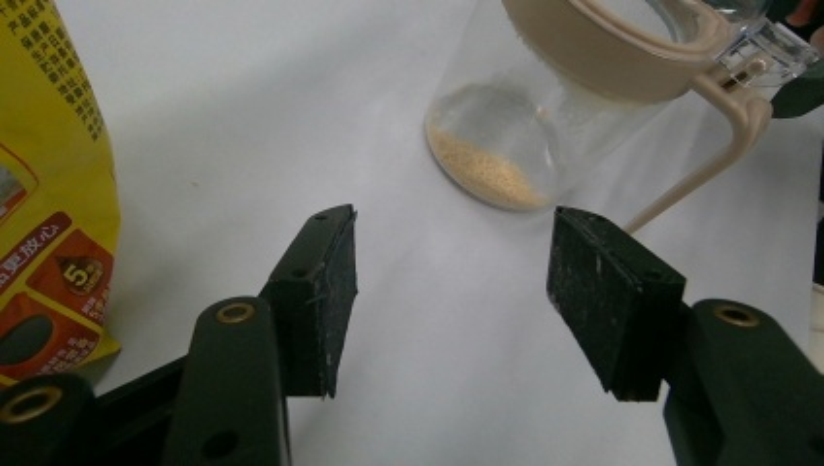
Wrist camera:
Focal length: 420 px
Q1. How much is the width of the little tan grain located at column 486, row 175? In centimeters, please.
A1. 1.9 cm

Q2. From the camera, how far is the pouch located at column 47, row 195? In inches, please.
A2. 3.5 in

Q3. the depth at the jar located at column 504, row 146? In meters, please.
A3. 0.172 m

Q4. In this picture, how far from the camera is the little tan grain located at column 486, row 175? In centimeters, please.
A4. 18.3 cm

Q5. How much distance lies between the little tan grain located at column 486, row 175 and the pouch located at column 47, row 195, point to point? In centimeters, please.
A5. 14.6 cm

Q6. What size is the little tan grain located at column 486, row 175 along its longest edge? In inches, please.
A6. 2.2 in

